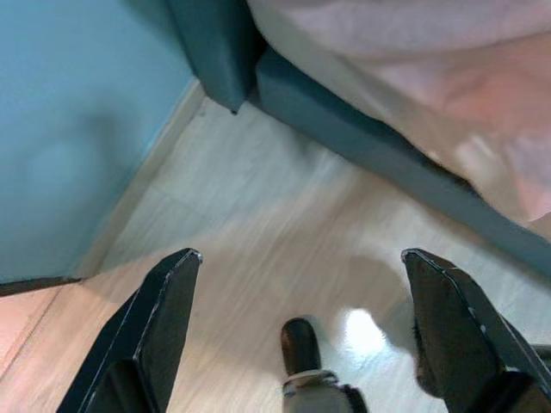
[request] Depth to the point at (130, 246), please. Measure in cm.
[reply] I'd estimate 69.8 cm.
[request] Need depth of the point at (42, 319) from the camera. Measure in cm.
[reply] I'd estimate 68.1 cm.
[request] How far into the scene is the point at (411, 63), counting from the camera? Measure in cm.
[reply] Around 28.4 cm.
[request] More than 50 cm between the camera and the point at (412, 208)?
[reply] yes
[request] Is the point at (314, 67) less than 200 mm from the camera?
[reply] no
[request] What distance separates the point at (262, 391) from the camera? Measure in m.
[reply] I'd estimate 0.646 m.
